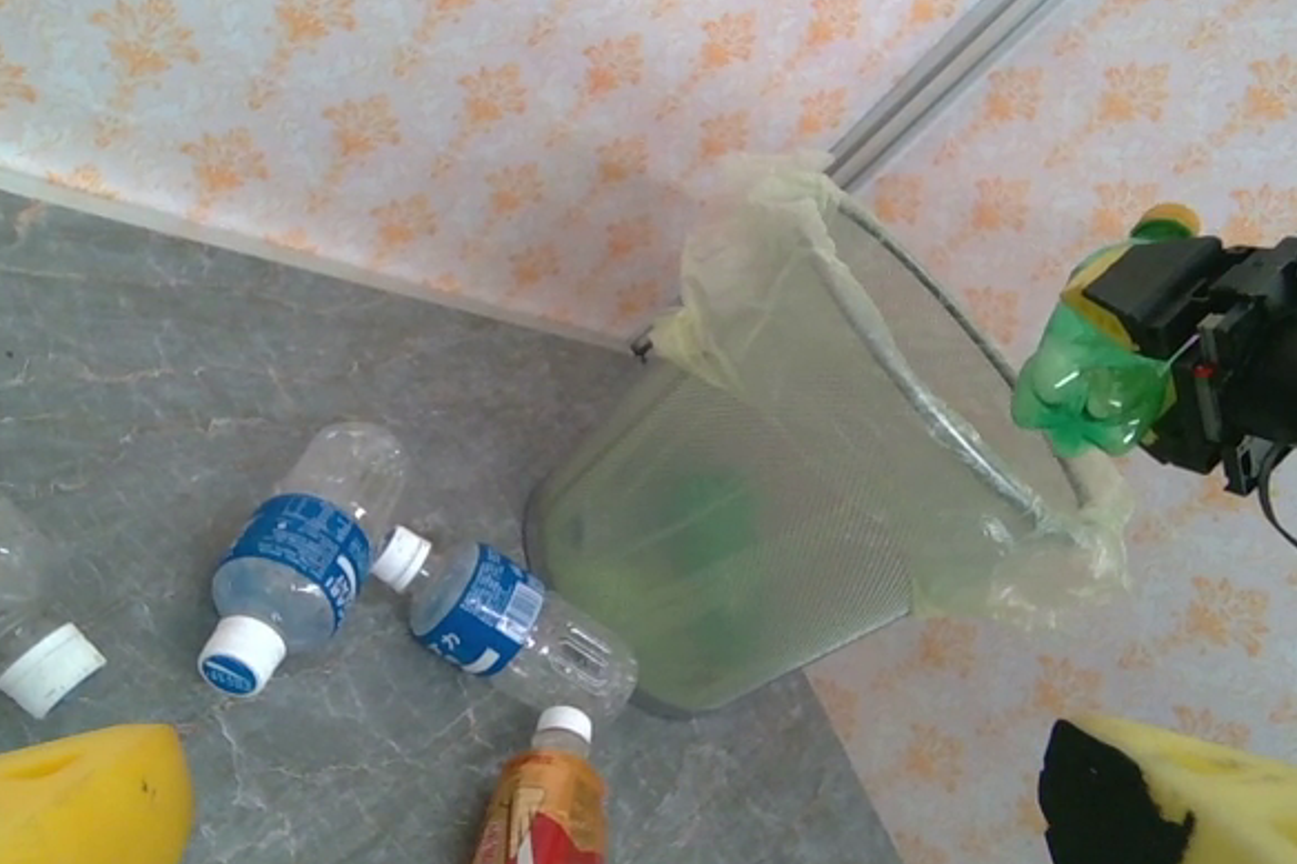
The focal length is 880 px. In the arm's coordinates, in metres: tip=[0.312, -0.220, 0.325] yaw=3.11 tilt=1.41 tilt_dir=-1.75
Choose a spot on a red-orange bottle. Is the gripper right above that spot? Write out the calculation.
Red-orange bottle: pixel (531, 851)
Where the gripper would land: below the picture
Offset right in the picture ≈ 0.171 m
Offset up in the picture ≈ 0.141 m
Picture right, in the arm's axes = (cos(yaw), sin(yaw)) = (cos(3.11), sin(3.11)) = (-1.000, 0.032)
Picture up, in the arm's axes = (-sin(yaw), cos(yaw)) = (-0.032, -1.000)
Move = offset right * picture right + offset up * picture up = 0.171 * (-1.000, 0.032) + 0.141 * (-0.032, -1.000) = (-0.176, -0.136) m
Target = tip + move = (0.312, -0.220) + (-0.176, -0.136) = (0.136, -0.356) m
Length of the move = sqrt((-0.176)^2 + (-0.136)^2) = 0.222 m
Lined up (within 0.02 m)? 0.222 >= 0.02, so no
